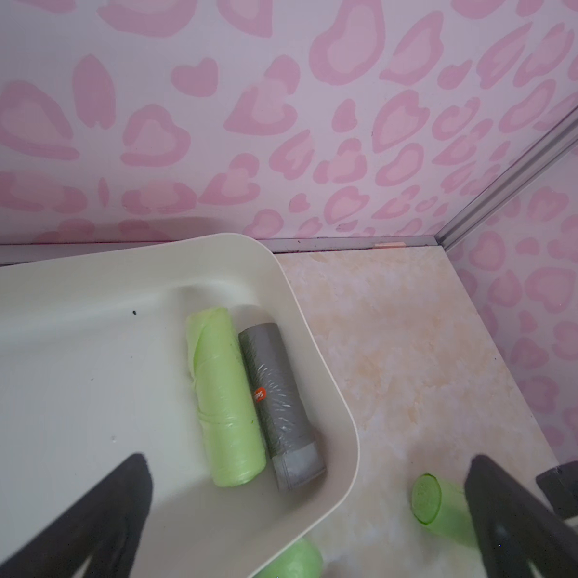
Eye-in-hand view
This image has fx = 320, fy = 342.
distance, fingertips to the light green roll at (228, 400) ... 205 millimeters
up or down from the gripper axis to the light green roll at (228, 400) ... down
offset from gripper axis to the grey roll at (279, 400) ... 27 millimeters to the left, 142 millimeters down
